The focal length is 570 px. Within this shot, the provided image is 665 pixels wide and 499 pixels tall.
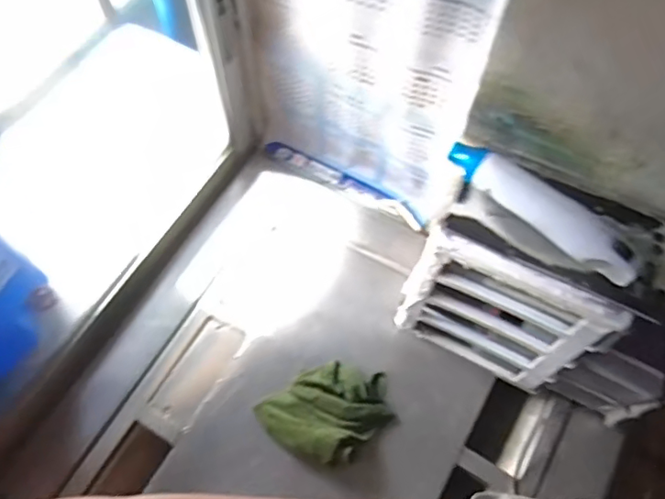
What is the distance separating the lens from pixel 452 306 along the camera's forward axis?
0.71 meters

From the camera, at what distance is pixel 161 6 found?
1.05 metres

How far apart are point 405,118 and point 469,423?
16.41 inches

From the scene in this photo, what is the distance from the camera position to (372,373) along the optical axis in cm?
79.5

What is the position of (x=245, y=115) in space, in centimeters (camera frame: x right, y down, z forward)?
(-13.8, -21.2, 88.8)

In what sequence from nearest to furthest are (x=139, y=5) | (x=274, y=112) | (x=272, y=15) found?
(x=272, y=15) → (x=274, y=112) → (x=139, y=5)

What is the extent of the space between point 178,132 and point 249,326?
354mm

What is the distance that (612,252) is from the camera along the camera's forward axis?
0.56 meters

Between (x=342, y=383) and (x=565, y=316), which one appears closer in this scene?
(x=565, y=316)

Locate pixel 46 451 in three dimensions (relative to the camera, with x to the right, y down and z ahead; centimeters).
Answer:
(-38.3, 27.1, 74.5)

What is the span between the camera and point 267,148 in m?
0.97

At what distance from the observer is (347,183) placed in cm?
93.4

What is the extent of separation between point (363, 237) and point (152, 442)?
16.75 inches

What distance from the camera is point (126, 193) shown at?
0.91m

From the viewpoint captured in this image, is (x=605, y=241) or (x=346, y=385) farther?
(x=346, y=385)

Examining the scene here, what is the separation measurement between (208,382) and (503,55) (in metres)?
0.56

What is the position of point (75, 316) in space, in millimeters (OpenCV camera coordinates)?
(-375, 97, 814)

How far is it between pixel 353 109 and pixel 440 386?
0.41 m

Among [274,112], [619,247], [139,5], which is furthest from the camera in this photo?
[139,5]

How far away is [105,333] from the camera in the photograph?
827 mm

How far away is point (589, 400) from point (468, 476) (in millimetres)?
184

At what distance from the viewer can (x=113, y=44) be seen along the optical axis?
98.4cm
